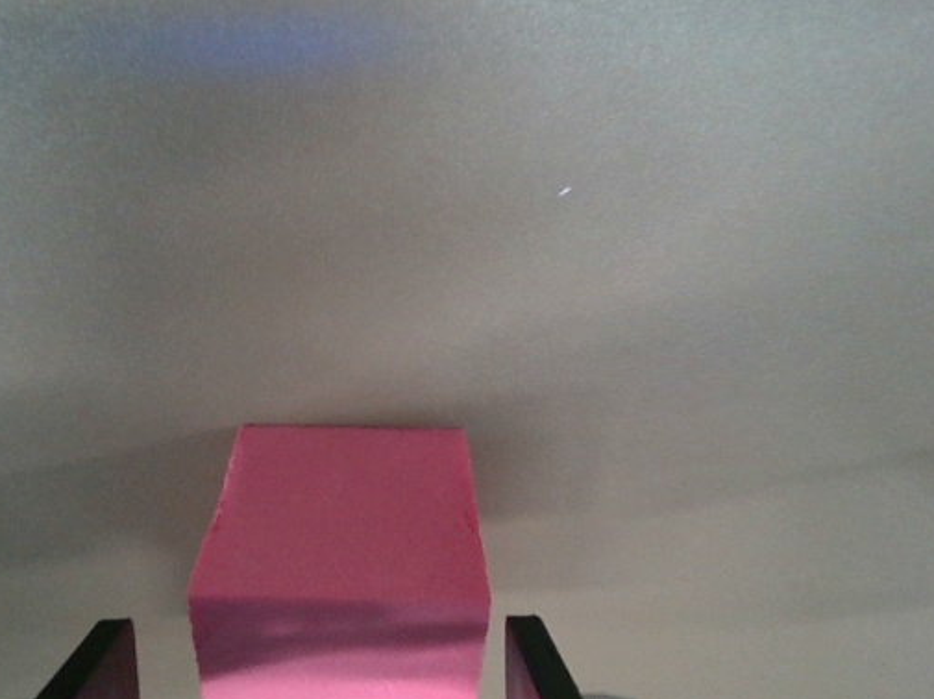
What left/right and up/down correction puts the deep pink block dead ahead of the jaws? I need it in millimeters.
right 5 mm / up 19 mm
